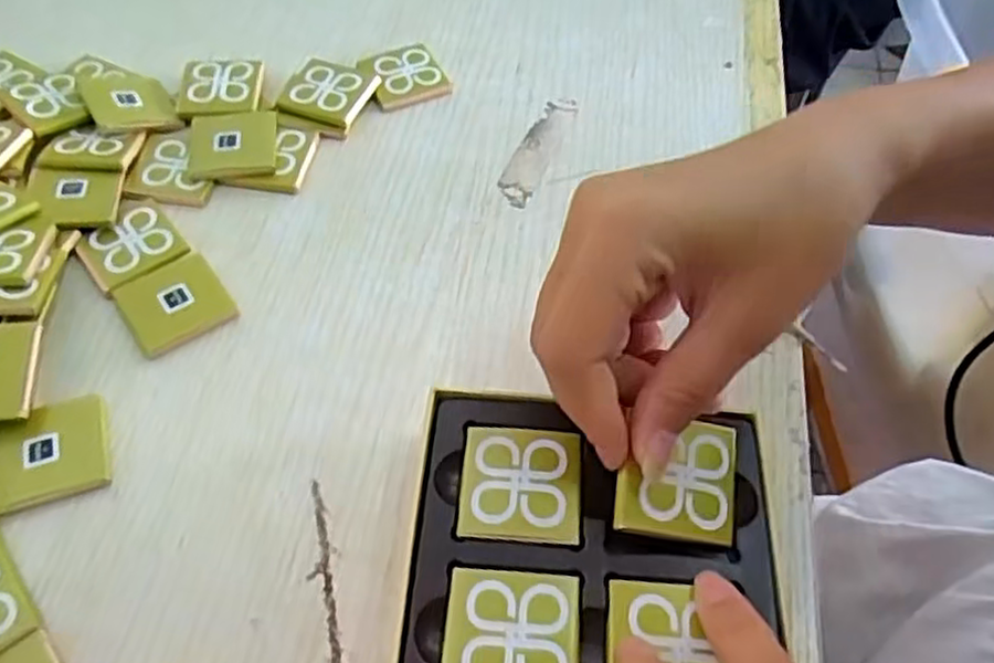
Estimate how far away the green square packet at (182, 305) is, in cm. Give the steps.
Endpoints: (127, 327), (220, 280)
Real size ~ 4.0 cm
Size in pixels = sqrt((220 - 127)**2 + (327 - 280)**2) = 104 px
Focal length ~ 780 px
Distance from the camera = focal length * real size / size in pixels = 780 * 4.0 / 104 = 30.0 cm
